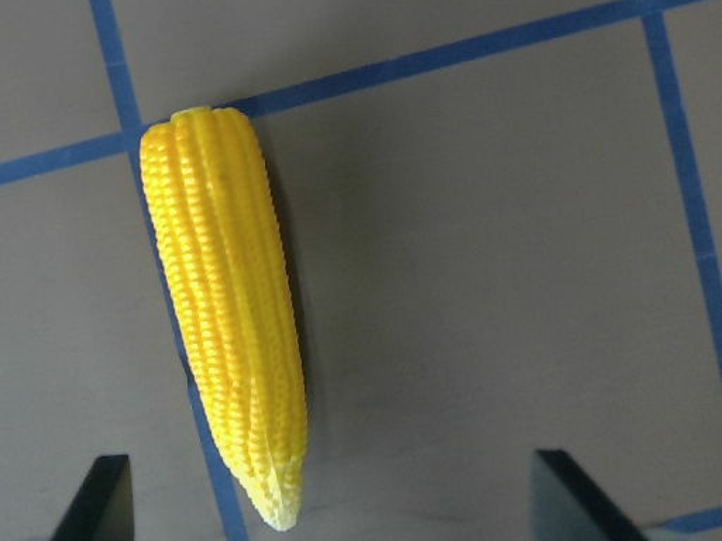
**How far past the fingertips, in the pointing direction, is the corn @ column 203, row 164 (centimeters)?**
10.9cm

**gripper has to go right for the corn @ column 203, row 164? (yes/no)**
No

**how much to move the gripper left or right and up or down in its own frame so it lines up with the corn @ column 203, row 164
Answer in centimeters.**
4.1cm to the left and 7.4cm up

